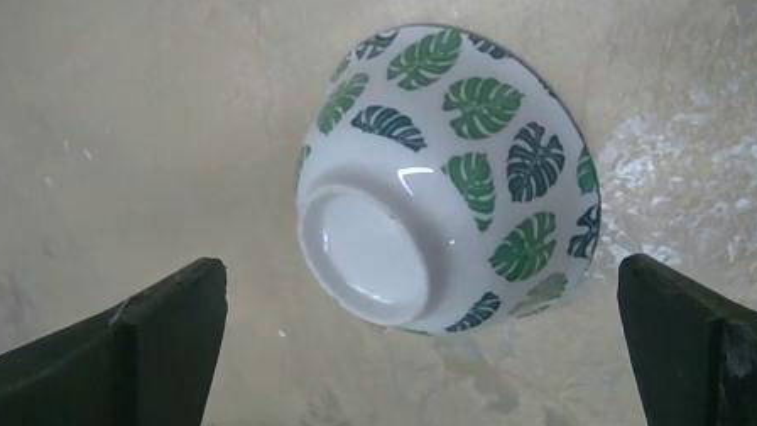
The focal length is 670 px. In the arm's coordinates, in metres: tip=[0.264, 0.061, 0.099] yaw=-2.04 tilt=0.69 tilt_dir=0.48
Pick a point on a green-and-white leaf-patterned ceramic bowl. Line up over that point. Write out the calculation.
Green-and-white leaf-patterned ceramic bowl: at (450, 203)
Going straight down, the gripper lands at: (574, 133)
Offset right in the picture ~ -0.021 m
Offset up in the picture ~ -0.013 m
Picture right, in the arm's axes = (cos(yaw), sin(yaw)) = (cos(-2.04), sin(-2.04)) = (-0.452, -0.892)
Picture up, in the arm's axes = (-sin(yaw), cos(yaw)) = (0.892, -0.452)
Move = offset right * picture right + offset up * picture up = -0.021 * (-0.452, -0.892) + (-0.013) * (0.892, -0.452) = (-0.002, 0.025) m
New position = tip + move = (0.264, 0.061) + (-0.002, 0.025) = (0.262, 0.086) m
Distance to move = sqrt((-0.002)**2 + 0.025**2) = 0.025 m
Lined up to begin with (within 0.02 m)? 0.025 >= 0.02, so no
